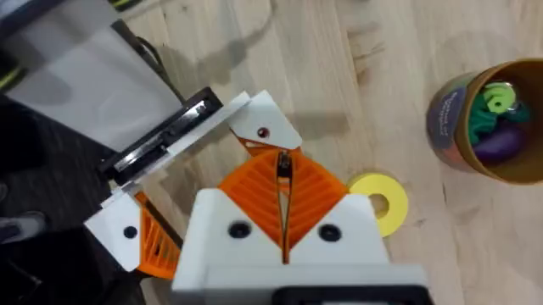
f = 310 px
Query: Given the thin black screw at (284, 165) and the surface at (164, 42), return the one farther from the camera.
Result: surface at (164, 42)
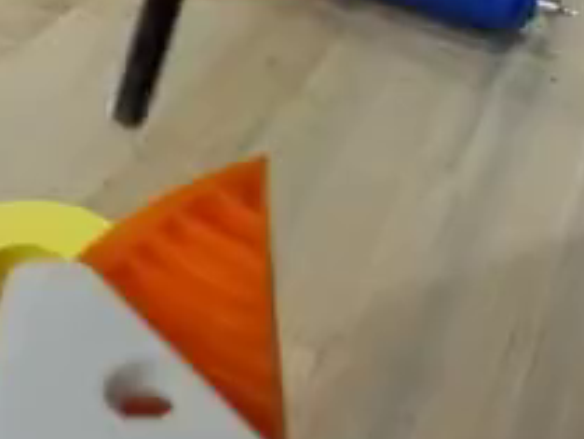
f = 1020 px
Query: Given the surface at (6, 62) and the surface at (146, 230), return the one farther from the camera.
Result: surface at (6, 62)
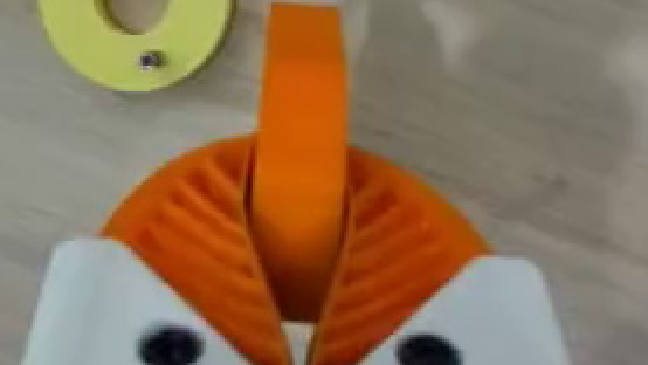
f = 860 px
Query: Given the small orange ribbed plastic wedge at (300, 143) and the wooden counter at (569, 3), return the one farther from the camera.
Result: wooden counter
